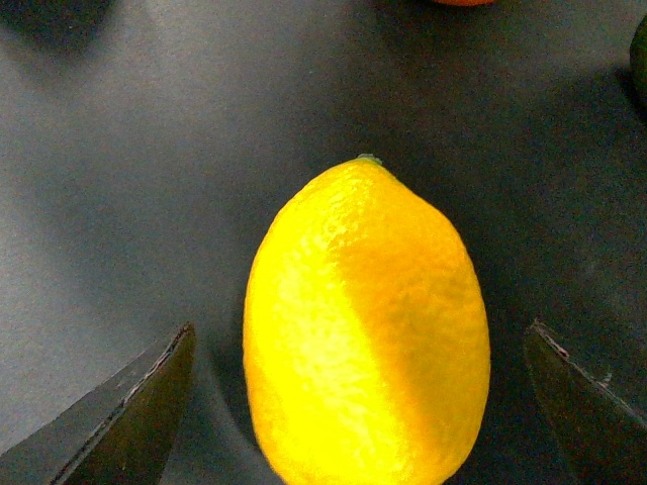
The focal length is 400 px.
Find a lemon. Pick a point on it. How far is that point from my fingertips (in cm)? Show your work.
Where the fingertips would meet: pixel (355, 337), depth ≈ 10.0 cm
Lemon: pixel (367, 338), depth ≈ 7.8 cm
Ahead = object depth - fingertip depth = 7.8 - 10.0 = -2.2 cm
Right of the fingertips ≈ 0.1 cm
Down from the fingertips ≈ -0.5 cm
Distance = sqrt(ahead^2 + right^2 + down^2) = sqrt((-2.2)^2 + 0.1^2 + (-0.5)^2) = 2.3 cm
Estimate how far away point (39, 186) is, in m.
0.133
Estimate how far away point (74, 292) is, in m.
0.126
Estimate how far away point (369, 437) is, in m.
0.076
